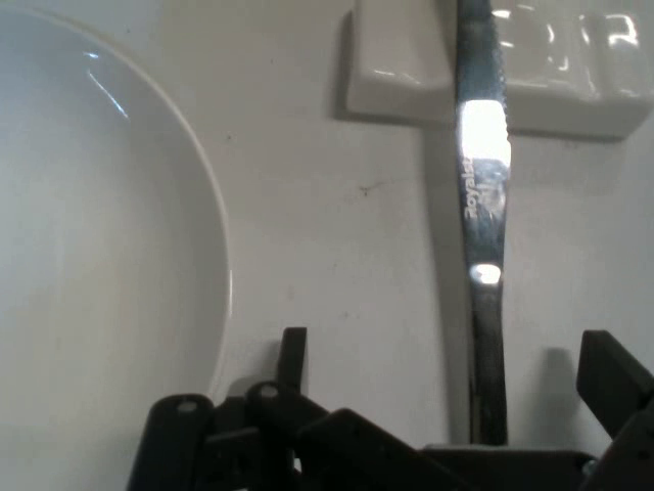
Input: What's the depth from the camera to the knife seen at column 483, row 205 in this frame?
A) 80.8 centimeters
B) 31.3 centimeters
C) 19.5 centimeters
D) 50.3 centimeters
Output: C
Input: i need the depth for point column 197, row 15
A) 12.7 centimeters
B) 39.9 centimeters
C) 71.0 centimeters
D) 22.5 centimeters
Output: D
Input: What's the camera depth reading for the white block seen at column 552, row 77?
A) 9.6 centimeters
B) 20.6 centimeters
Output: B
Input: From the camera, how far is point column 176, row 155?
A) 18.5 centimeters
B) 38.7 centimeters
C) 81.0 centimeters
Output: A
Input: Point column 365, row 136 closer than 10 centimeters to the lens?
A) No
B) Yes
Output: A
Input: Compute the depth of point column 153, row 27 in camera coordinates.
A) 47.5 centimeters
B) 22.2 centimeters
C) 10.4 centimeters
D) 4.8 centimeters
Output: B
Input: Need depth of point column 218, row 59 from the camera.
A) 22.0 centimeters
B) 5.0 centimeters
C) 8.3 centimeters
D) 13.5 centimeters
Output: A
